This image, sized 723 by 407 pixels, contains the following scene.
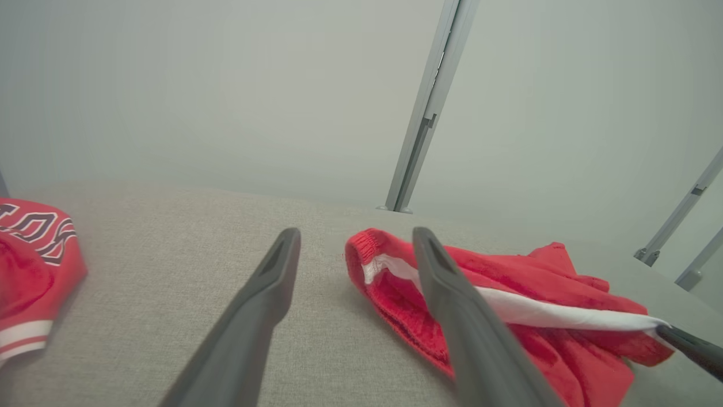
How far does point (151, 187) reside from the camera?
1.232ft

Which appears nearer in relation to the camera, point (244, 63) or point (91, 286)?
point (91, 286)

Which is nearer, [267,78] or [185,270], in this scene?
[185,270]

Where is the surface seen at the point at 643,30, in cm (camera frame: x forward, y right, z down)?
(65.8, 68.4, -42.2)

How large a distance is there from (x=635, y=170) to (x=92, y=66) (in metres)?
1.42

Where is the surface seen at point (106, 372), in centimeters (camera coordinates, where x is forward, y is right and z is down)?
(16.0, -15.7, 10.4)

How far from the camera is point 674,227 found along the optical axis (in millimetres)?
959

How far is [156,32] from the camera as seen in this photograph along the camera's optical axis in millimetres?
536

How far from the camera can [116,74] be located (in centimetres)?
55.4

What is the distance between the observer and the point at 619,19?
0.64 metres

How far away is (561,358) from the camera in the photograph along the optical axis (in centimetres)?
21.4

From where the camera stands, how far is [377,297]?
0.761 ft

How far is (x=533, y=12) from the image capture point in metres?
0.62

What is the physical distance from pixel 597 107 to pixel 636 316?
0.72 metres

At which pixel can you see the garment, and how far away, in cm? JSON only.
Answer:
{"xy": [511, 296], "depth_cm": 22.5}

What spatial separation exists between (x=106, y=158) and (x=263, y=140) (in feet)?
1.16

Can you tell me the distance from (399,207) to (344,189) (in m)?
0.17

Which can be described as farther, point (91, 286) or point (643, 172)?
point (643, 172)

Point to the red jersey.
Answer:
[27, 249]
